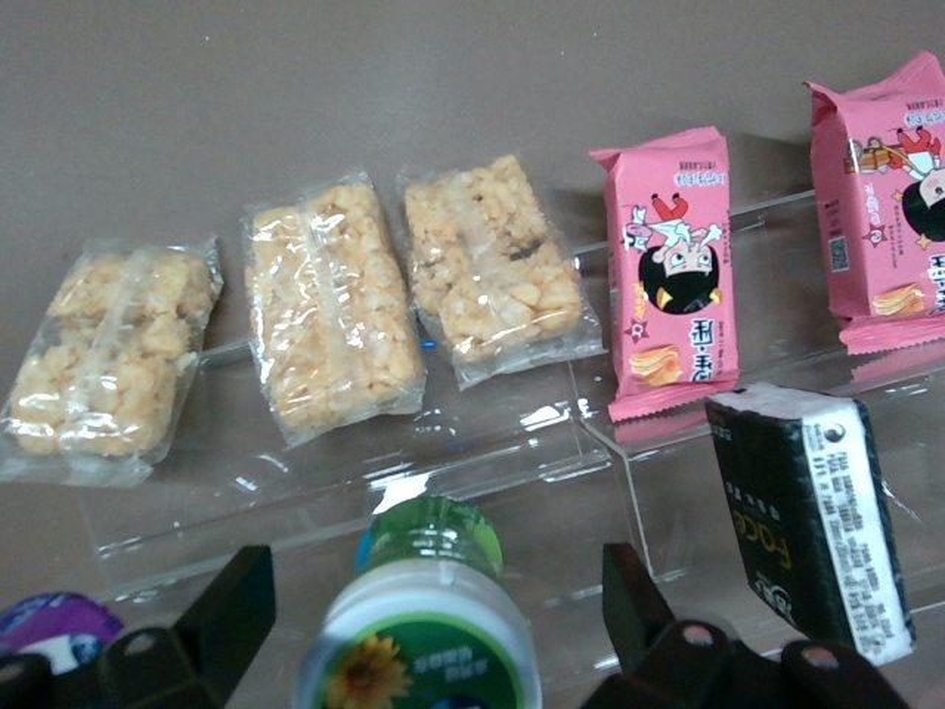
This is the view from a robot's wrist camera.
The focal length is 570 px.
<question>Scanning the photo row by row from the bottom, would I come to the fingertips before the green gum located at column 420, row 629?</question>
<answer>no</answer>
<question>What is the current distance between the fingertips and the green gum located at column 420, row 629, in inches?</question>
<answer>1.4</answer>
